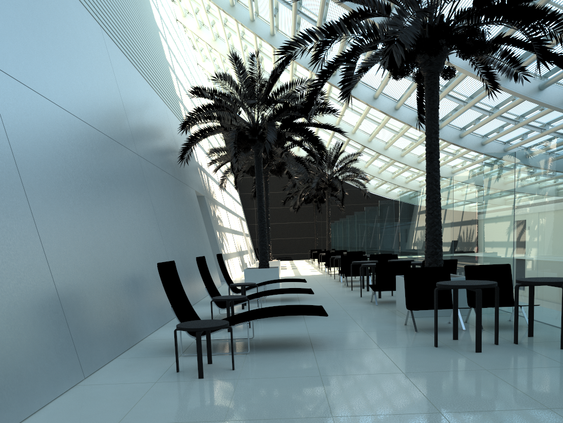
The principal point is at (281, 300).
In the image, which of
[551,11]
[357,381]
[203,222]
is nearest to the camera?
[357,381]

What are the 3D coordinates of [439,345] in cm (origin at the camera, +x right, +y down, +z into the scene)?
(195, 55, 594)

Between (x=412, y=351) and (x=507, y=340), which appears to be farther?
(x=507, y=340)

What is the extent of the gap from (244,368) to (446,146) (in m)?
19.4

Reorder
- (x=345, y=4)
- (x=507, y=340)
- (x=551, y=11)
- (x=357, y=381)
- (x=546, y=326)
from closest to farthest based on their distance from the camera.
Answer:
(x=357, y=381) < (x=507, y=340) < (x=546, y=326) < (x=551, y=11) < (x=345, y=4)

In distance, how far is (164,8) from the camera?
2083 cm

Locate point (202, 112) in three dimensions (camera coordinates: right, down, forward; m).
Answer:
(-2.23, -5.31, 13.55)

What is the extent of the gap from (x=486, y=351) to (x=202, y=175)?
49.7ft

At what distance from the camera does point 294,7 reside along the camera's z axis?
1570 cm

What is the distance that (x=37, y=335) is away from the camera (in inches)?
171

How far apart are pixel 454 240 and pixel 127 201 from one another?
6.95 m

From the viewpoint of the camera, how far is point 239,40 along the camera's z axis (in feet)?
72.5

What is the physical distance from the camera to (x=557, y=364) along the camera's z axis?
15.9 feet

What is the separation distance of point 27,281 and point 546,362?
203 inches

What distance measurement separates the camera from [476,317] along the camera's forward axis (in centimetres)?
542

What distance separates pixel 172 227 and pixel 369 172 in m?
23.1

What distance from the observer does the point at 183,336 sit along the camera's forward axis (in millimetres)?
7229

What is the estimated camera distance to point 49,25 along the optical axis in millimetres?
6650

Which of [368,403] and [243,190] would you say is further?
[243,190]

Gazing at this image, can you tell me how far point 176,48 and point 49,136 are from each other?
18162 millimetres

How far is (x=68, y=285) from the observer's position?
518cm

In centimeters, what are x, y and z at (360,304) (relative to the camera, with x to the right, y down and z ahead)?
(166, 7, 1007)

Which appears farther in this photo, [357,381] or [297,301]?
[297,301]
